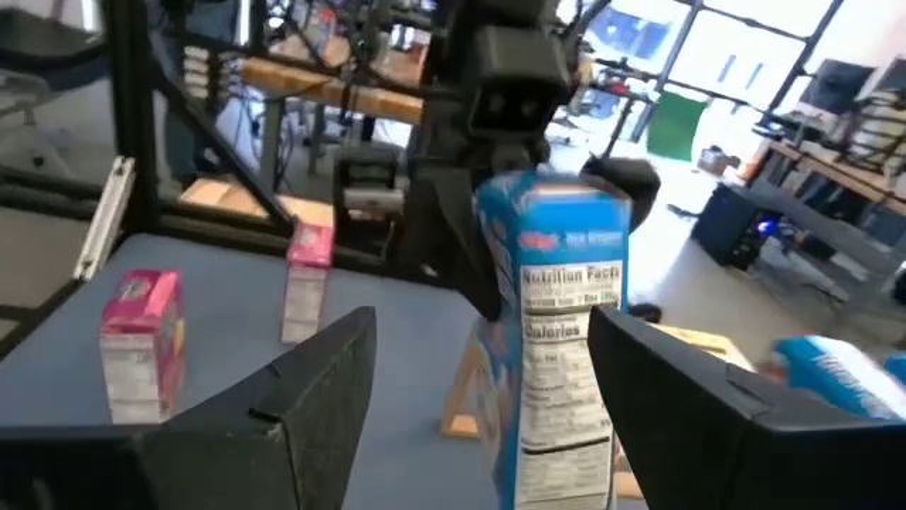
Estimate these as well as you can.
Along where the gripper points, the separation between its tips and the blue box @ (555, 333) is 4 centimeters.
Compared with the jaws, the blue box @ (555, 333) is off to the right.
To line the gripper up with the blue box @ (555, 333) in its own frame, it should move 3 centimeters right and 3 centimeters down.
